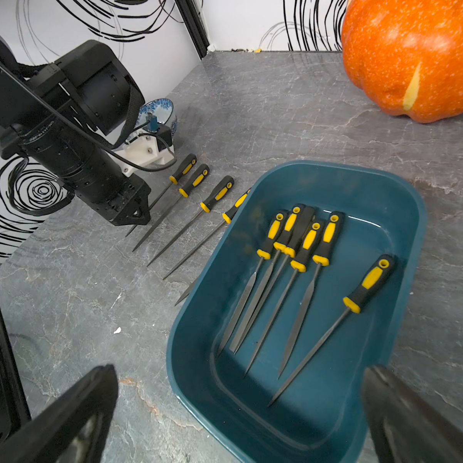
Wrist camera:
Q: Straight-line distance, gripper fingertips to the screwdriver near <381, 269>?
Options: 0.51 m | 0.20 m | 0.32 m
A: 0.20 m
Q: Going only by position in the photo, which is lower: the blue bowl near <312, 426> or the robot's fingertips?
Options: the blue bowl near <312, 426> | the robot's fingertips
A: the blue bowl near <312, 426>
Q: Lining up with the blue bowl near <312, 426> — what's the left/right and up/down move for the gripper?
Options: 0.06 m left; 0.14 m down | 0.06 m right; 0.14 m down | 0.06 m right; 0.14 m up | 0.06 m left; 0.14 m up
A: 0.06 m right; 0.14 m down
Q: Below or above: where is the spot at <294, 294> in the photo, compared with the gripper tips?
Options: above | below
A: above
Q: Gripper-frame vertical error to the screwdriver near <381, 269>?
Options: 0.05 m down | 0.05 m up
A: 0.05 m down
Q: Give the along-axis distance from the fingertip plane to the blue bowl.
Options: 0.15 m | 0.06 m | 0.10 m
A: 0.06 m
